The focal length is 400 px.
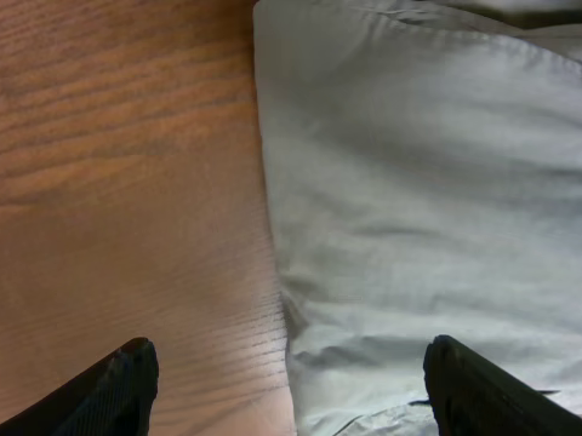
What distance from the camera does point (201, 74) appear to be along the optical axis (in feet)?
0.794

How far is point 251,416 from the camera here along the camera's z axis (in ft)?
0.922

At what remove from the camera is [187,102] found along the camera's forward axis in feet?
0.803

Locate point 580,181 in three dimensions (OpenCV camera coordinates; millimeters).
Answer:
(177, -23, 238)

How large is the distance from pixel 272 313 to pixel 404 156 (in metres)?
0.133

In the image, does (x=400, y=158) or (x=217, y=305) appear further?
(x=217, y=305)

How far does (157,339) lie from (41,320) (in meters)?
0.082

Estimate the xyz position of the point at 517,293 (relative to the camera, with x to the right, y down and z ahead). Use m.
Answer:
(0.145, 0.049, 0.249)

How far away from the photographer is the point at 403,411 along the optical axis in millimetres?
270

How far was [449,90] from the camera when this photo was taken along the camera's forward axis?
0.748ft

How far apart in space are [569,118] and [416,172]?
95 mm

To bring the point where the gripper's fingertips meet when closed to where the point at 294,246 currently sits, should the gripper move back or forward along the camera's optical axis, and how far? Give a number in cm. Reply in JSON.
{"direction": "forward", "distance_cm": 15.9}

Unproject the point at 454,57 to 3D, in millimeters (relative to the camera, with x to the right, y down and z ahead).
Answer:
(94, -93, 225)

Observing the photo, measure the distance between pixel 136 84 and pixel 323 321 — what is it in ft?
0.624

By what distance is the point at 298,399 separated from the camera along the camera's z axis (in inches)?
10.55

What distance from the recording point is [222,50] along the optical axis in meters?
0.239

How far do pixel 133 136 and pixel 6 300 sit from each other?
0.148 meters

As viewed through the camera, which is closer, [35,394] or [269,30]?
[269,30]

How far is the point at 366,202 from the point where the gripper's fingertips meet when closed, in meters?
0.160

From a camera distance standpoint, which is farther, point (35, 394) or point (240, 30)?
point (35, 394)

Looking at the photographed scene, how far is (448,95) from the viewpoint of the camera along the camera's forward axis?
228 millimetres

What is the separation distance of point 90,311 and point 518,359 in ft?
0.951

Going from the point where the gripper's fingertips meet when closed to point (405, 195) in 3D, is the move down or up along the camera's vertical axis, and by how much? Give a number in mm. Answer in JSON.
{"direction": "up", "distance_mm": 48}

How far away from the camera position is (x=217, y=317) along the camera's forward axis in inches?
10.58

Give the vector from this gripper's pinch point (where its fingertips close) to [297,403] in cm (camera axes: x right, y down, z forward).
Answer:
(0.5, 9.5, 17.5)
